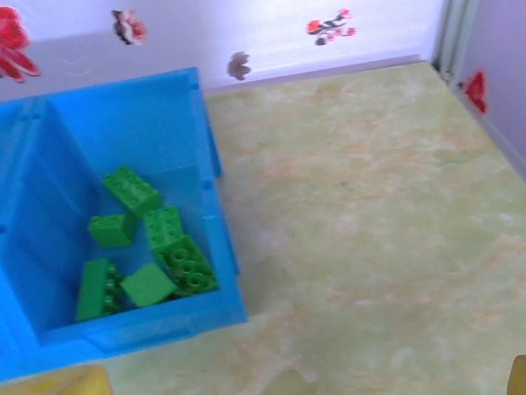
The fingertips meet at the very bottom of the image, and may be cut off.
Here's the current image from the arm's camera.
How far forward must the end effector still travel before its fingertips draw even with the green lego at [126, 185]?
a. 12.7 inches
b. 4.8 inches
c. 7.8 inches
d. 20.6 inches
a. 12.7 inches
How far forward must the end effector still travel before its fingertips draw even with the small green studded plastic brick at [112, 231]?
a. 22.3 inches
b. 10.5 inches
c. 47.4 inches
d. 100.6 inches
b. 10.5 inches
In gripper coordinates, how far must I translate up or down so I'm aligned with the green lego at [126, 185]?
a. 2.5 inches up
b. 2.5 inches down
b. 2.5 inches down
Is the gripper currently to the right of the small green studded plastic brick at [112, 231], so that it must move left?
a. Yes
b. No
a. Yes
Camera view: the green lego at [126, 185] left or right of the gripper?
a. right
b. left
b. left
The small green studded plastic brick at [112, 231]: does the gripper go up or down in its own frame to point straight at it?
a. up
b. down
b. down
